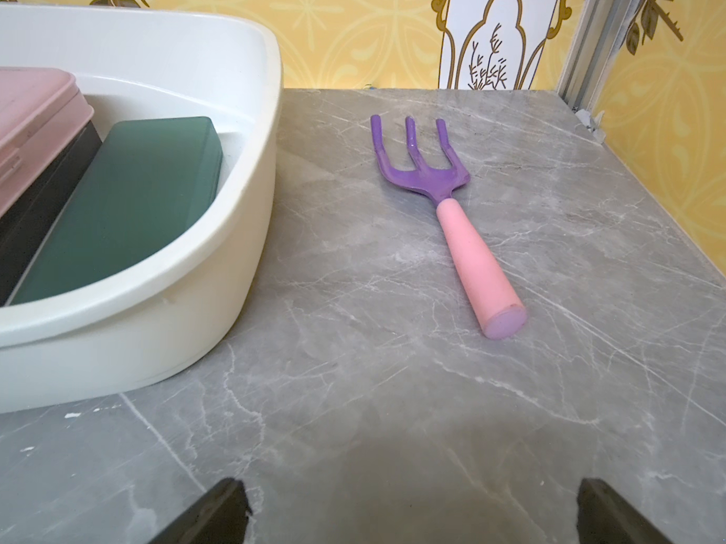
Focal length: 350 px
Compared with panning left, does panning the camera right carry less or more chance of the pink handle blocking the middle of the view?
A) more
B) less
A
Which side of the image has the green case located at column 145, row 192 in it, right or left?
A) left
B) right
A
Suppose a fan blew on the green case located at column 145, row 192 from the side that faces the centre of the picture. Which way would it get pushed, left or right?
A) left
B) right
A
